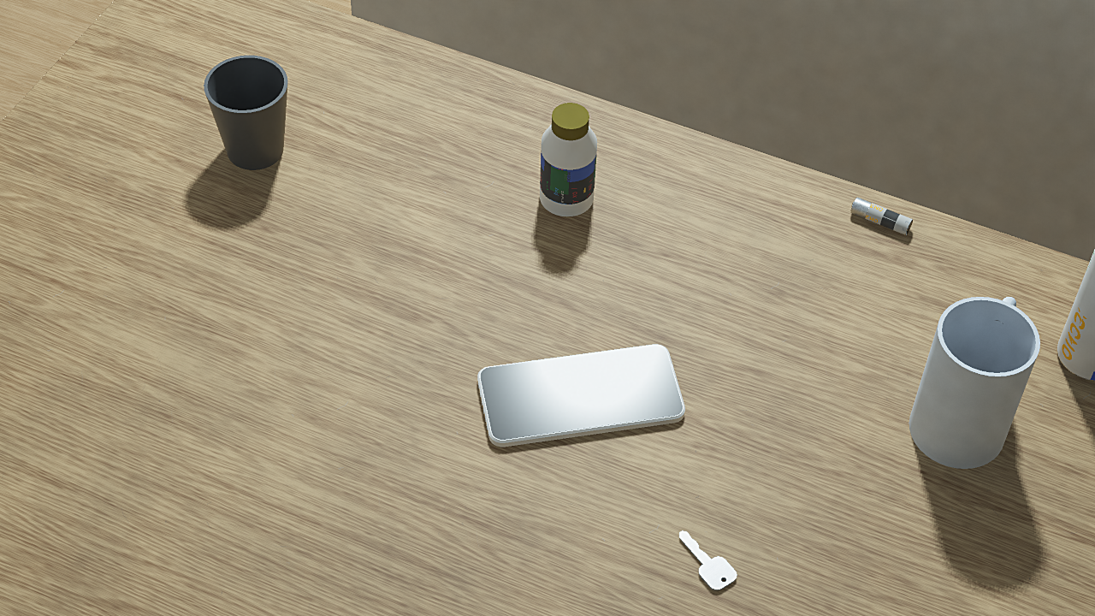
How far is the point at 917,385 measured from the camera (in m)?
1.397

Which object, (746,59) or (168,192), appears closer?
(168,192)

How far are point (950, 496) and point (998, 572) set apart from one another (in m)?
0.069

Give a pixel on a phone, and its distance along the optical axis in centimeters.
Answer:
(580, 395), 137.2 centimeters

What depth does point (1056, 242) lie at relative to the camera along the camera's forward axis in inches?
77.53

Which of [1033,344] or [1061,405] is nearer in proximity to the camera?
[1033,344]

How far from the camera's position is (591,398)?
53.97 inches

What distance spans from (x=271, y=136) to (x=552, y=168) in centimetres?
23.8

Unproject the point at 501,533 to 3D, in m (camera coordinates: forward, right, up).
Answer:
(1.302, -0.033, -0.163)

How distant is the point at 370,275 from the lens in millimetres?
1455

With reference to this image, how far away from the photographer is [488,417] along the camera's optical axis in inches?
53.44

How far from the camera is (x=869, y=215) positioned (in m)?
1.496

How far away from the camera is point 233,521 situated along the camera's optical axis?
130.3 centimetres

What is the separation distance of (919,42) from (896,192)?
0.721 ft

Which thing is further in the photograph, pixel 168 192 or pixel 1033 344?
pixel 168 192

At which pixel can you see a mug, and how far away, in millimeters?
[965, 397], 1285 millimeters

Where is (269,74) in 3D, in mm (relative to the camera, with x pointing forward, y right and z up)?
(1507, -233, 196)

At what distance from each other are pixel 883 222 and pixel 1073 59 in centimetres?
42.0

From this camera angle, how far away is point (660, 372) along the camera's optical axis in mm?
1388
